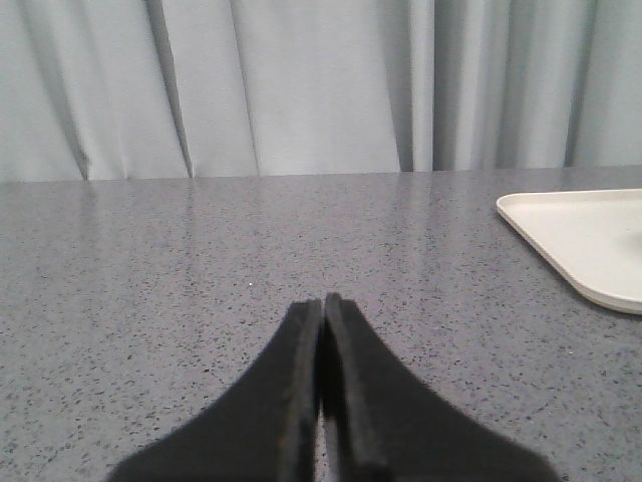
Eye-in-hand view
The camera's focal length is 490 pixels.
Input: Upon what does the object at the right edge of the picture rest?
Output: It rests on a grey, speckled surface.
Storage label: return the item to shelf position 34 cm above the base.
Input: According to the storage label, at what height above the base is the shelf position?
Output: 34 cm
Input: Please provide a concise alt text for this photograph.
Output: A pale, shallow tray lies partly in view on a speckled grey surface in front of white drapery.
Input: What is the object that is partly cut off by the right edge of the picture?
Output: A cream-coloured shallow tray or plate
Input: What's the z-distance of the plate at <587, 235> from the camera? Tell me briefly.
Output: Somewhere near 418 mm.
